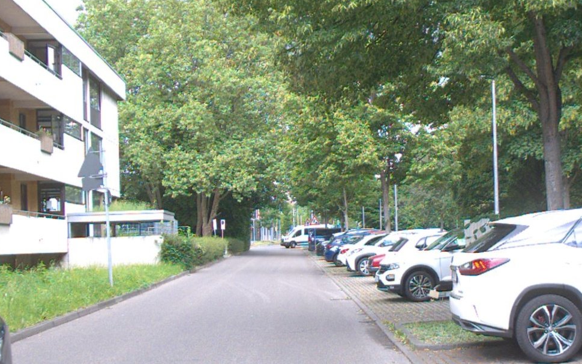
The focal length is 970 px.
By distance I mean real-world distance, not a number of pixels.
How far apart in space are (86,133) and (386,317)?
3210cm

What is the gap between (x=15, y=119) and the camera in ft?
126

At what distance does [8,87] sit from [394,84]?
21.6 m

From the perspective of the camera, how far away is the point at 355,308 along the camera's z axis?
2095 cm

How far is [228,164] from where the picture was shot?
70945 mm

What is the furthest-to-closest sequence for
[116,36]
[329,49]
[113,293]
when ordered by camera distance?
1. [116,36]
2. [113,293]
3. [329,49]

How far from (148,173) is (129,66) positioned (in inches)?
355

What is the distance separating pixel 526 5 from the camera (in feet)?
38.8

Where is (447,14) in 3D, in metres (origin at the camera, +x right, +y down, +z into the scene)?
(2.05, -2.09, 12.79)

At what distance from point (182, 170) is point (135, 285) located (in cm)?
4460

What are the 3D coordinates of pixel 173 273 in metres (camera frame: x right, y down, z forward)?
(-4.30, 3.17, 35.34)

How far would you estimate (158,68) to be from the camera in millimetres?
73482

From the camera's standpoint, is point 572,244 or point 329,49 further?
point 329,49

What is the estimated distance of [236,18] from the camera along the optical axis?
15.0m

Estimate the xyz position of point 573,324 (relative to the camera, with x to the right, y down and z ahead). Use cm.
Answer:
(321, 154, 1087)

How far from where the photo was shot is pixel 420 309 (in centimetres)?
1927

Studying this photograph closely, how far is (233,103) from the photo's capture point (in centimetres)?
7489

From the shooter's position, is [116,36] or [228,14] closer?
[228,14]

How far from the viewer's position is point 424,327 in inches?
594

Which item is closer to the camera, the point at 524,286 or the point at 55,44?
the point at 524,286

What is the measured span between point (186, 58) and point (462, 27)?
6196 cm

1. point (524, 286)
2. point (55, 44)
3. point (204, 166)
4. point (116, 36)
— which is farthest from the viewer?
point (116, 36)

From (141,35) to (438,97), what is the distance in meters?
66.1
